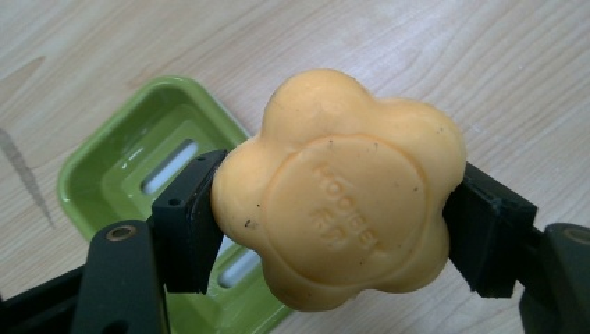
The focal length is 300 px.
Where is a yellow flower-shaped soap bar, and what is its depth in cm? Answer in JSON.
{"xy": [333, 188], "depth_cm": 6.1}
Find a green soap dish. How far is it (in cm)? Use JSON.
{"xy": [170, 116], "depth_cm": 16.8}
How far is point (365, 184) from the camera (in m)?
0.061
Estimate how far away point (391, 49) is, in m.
0.175
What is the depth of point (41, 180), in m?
0.194
